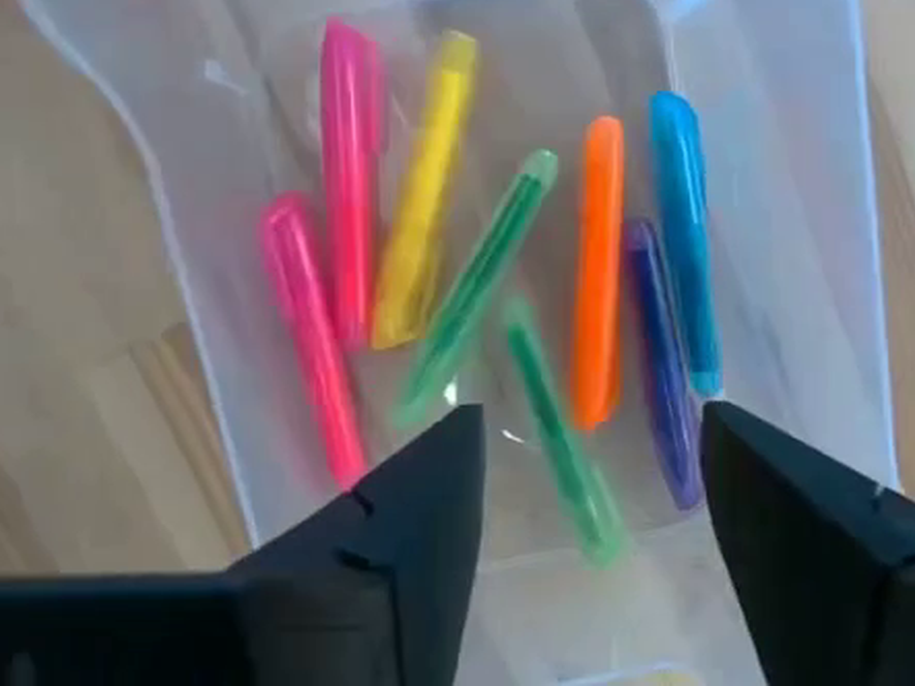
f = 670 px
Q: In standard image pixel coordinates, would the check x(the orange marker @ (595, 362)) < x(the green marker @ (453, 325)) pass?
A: no
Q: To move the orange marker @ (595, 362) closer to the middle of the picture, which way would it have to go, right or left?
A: left
